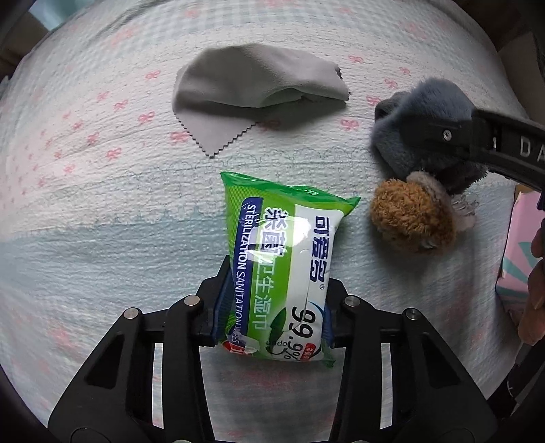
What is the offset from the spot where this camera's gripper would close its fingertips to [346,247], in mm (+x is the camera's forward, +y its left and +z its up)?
(0, -48, 10)

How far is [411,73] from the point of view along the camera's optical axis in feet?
0.50

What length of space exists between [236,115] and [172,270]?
0.11 metres

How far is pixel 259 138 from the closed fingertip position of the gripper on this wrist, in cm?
8.2

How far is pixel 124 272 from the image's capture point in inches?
4.66

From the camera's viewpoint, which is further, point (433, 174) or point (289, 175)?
point (289, 175)

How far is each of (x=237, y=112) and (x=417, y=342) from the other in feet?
0.53

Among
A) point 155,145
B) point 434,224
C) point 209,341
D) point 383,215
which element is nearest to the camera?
point 209,341

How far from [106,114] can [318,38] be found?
0.686 ft

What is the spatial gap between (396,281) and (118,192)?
217 millimetres

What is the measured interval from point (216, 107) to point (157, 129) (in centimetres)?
4.8

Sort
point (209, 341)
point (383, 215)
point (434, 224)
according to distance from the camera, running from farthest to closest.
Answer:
point (383, 215) > point (434, 224) > point (209, 341)

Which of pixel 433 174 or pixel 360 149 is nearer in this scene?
pixel 433 174

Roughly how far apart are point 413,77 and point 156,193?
0.26 metres

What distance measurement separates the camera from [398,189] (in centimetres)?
10.2

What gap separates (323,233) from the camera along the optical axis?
88mm

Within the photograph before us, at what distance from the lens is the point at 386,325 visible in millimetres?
65

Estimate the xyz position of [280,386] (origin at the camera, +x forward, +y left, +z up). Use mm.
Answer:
(115, -6, -132)

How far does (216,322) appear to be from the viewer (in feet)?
0.23

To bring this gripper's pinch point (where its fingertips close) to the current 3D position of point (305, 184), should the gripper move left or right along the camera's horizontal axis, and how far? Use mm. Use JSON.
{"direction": "right", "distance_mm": 21}

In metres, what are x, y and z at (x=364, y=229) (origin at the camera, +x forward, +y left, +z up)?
(0.133, -0.062, -0.014)

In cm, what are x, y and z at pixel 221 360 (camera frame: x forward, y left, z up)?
(11.5, 3.6, -10.5)

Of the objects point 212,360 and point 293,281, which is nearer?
point 293,281

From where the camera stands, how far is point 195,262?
124mm

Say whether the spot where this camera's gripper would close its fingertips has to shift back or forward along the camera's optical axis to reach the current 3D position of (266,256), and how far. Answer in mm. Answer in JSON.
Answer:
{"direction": "back", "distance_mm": 46}

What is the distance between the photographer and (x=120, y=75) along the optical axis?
0.14 metres

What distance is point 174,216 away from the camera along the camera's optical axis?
12.6cm
